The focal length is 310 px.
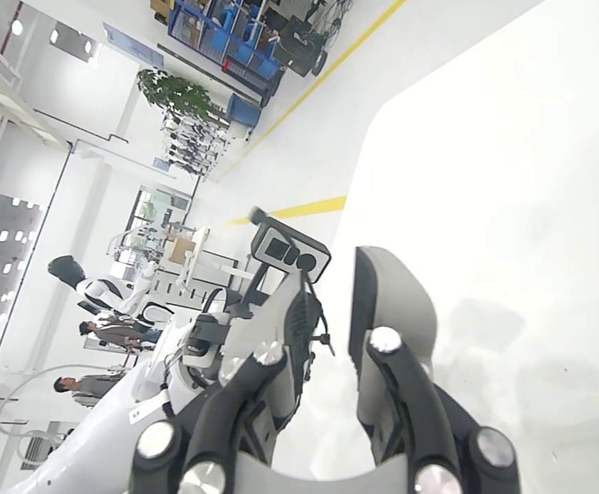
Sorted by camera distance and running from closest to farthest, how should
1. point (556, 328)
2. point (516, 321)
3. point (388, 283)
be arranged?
point (388, 283)
point (556, 328)
point (516, 321)

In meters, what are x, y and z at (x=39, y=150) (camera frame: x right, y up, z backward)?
(-4.546, 1.661, -6.018)

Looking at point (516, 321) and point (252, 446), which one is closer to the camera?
point (252, 446)

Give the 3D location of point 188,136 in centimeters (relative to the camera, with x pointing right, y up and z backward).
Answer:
(-199.1, 198.4, -600.1)

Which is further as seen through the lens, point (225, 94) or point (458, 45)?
point (225, 94)

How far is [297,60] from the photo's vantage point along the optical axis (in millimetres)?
3635

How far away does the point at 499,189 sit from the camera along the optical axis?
11.49 inches

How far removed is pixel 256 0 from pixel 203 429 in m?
5.093

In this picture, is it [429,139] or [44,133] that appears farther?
[44,133]

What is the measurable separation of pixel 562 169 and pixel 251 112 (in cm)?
560.7

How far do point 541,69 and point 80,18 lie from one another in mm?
5855

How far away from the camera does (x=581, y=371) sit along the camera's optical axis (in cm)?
18.5

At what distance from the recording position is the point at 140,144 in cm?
632.2

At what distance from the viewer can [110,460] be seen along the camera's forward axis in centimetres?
28.8

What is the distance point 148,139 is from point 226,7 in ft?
9.745

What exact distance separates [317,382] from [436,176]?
1.080ft

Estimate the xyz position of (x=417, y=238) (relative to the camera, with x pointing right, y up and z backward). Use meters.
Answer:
(0.145, 0.009, -0.366)

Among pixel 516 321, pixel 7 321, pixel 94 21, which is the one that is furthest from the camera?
pixel 7 321

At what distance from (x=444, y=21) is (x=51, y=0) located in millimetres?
4983

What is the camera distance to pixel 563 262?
0.715 ft

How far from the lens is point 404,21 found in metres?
2.095

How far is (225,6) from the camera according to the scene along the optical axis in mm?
4326

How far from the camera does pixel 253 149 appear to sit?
500.6 cm
